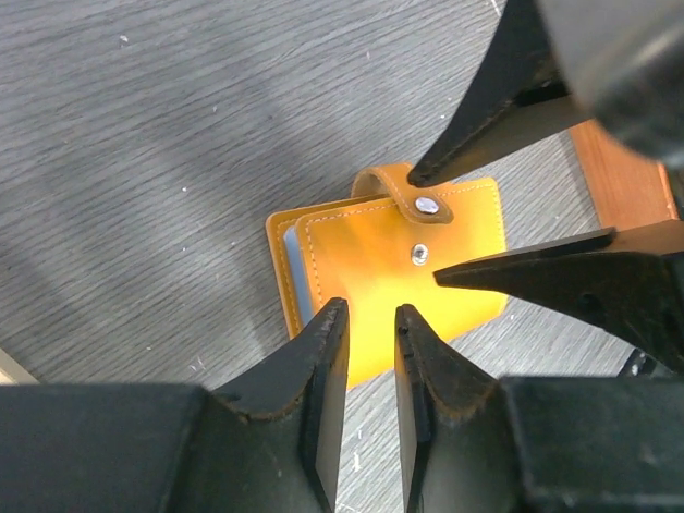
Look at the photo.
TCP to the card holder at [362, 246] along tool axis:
3cm
